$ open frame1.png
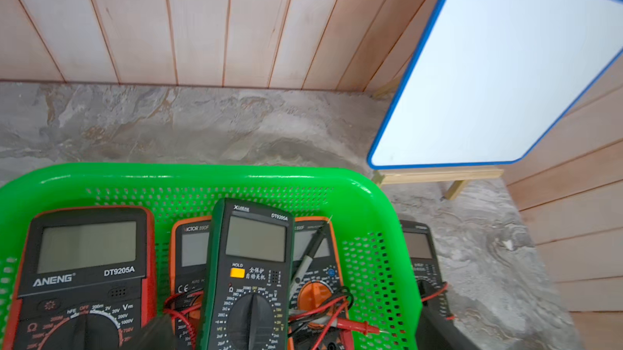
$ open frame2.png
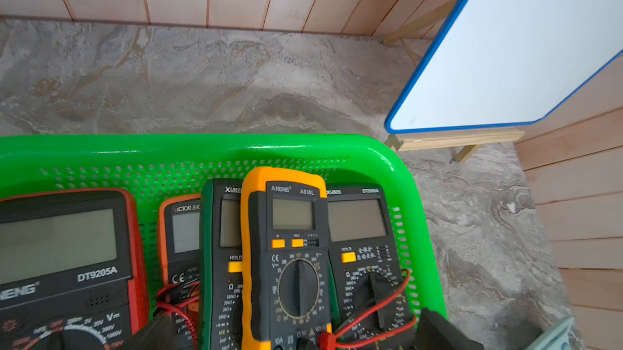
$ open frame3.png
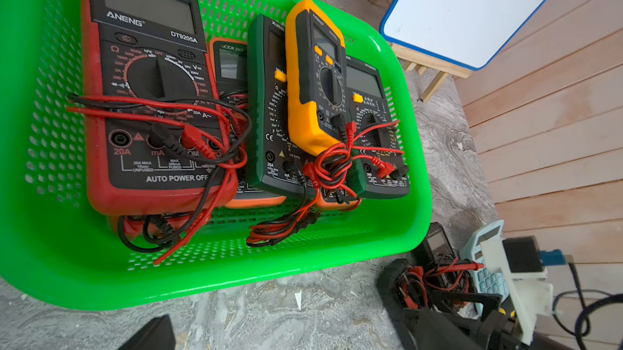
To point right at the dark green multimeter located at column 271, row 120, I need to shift 0.020 m to the left and 0.025 m up.
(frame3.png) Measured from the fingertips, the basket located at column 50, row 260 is 0.135 m away.
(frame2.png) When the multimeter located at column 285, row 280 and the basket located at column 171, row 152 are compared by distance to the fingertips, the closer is the multimeter.
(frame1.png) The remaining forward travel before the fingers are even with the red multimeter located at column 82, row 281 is 0.078 m.
